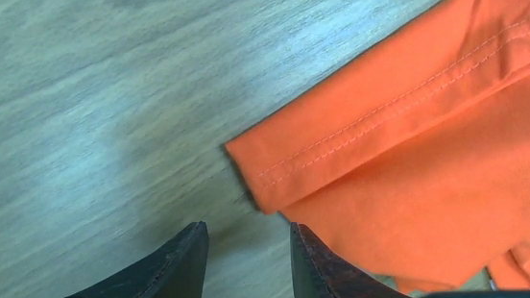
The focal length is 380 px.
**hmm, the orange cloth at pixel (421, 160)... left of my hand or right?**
Right!

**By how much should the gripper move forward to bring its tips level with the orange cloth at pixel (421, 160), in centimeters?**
The orange cloth at pixel (421, 160) is 3.1 centimeters ahead.

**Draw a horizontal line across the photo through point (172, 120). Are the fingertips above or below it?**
The fingertips appear below point (172, 120) in the photo.

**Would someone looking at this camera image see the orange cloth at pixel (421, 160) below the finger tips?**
No.

